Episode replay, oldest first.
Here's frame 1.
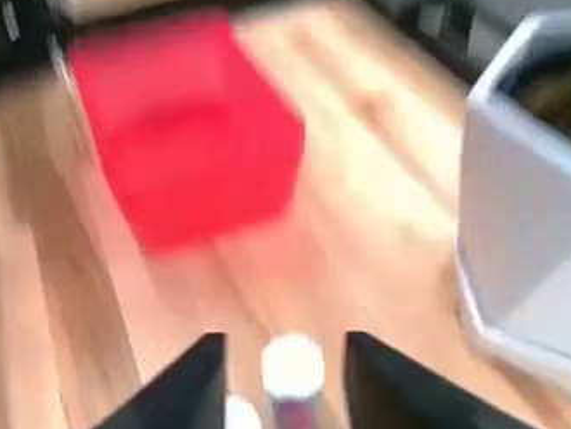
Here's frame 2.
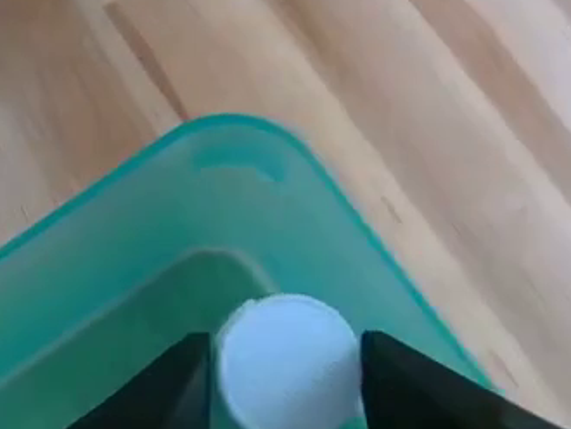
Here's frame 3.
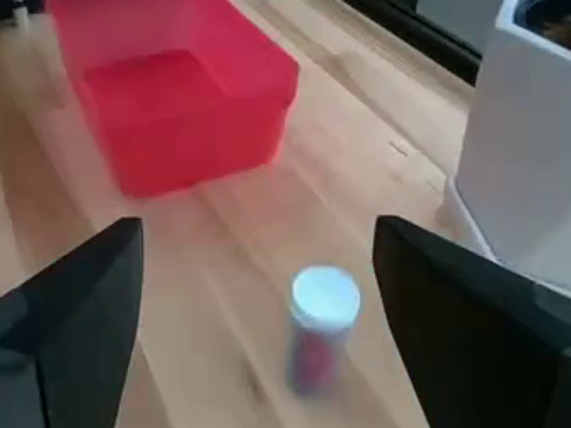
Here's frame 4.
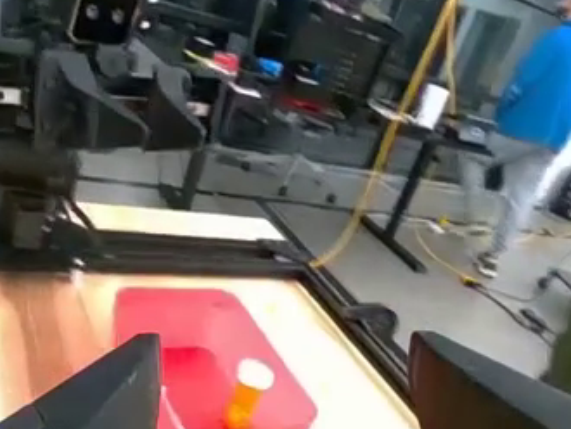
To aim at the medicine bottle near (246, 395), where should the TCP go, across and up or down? 0.6 centimeters left, 21.0 centimeters down.
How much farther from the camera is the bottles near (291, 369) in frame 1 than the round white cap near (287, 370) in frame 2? 14.2 centimeters.
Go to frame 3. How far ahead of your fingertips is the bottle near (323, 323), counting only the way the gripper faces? Approx. 7.5 centimeters.
